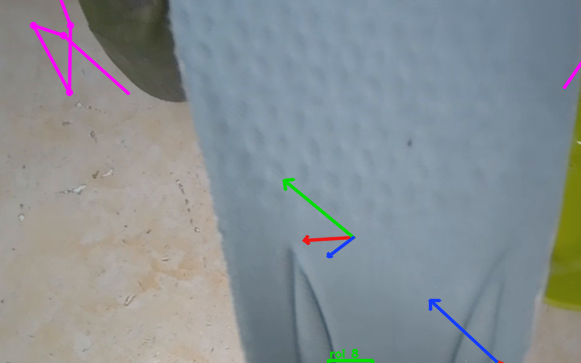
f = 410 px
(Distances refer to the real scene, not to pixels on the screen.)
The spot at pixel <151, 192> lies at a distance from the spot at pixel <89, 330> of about nine centimetres.
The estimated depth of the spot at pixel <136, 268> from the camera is twenty-nine centimetres.
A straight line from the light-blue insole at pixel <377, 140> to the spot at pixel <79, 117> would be thirty centimetres long.
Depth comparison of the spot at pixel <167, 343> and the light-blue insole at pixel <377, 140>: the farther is the spot at pixel <167, 343>.
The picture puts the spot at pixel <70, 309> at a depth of twenty-nine centimetres.
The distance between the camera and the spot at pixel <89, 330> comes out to twenty-nine centimetres.
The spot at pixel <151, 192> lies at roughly twenty-nine centimetres from the camera.
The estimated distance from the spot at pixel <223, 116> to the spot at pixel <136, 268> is twenty-five centimetres.
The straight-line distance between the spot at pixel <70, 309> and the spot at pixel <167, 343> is seven centimetres.
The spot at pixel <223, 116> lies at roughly six centimetres from the camera.
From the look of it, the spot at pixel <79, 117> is thirty-two centimetres from the camera.
